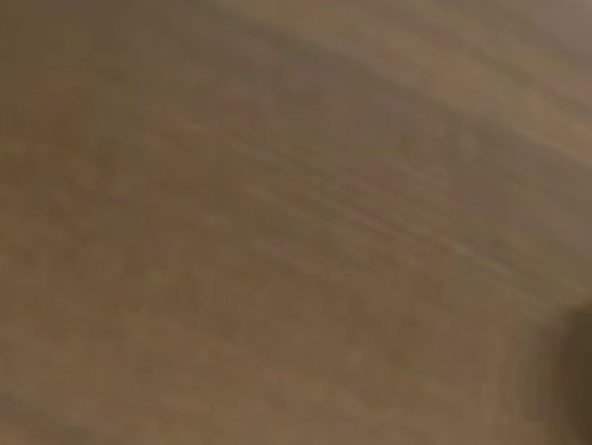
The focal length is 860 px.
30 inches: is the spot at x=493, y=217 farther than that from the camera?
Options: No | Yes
No
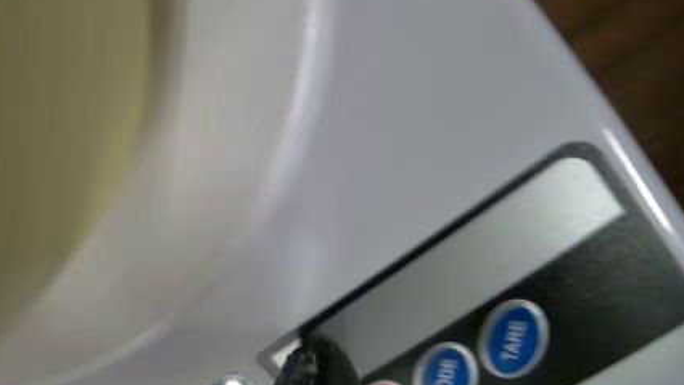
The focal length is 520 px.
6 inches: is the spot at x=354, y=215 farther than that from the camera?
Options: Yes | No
No
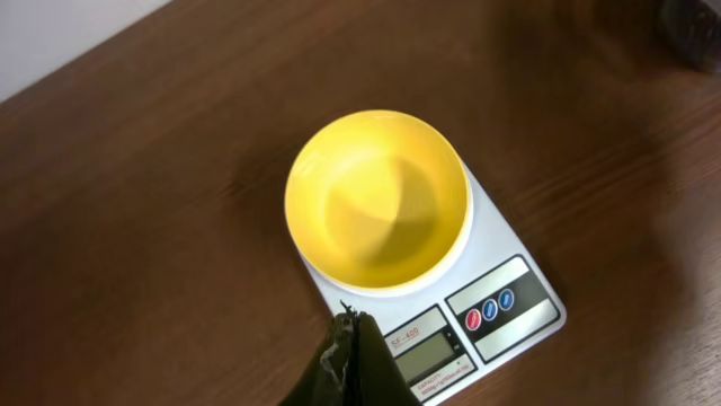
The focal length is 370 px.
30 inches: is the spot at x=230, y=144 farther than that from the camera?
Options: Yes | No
No
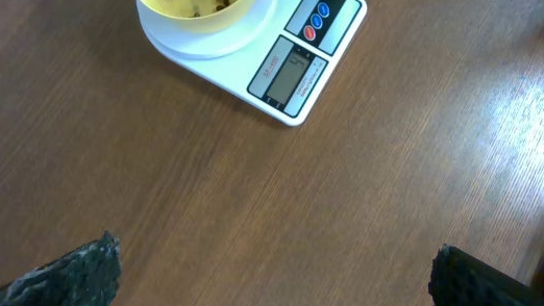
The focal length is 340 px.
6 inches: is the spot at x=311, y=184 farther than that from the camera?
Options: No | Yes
Yes
